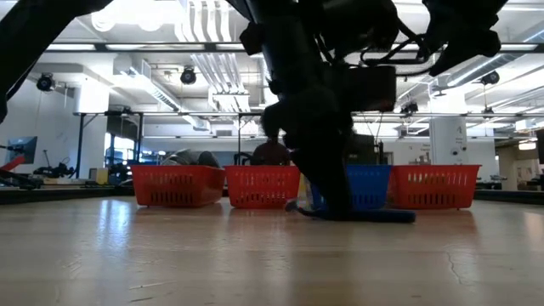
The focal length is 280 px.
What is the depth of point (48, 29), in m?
0.37
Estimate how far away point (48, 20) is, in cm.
36.2
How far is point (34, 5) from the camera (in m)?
0.34
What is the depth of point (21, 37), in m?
0.35
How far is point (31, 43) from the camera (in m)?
0.37
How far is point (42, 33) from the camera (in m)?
0.37
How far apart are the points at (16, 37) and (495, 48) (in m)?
0.68
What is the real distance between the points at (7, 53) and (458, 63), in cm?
64.2
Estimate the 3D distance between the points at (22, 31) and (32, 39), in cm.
1.5
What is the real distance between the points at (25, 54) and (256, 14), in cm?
31.8
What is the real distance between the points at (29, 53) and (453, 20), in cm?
57.4
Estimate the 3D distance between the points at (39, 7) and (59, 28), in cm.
3.5
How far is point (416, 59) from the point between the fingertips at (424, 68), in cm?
3.1
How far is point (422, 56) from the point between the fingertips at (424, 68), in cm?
3.4
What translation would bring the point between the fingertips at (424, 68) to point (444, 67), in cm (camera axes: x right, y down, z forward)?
3.4, -0.3, 0.5
